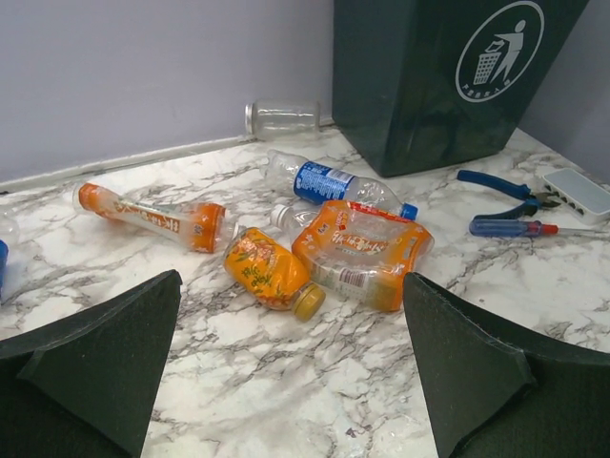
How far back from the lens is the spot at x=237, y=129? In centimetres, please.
68.7 centimeters
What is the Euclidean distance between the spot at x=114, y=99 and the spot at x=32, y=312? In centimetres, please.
33.4 centimeters
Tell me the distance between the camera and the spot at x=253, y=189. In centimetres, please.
57.8 centimeters
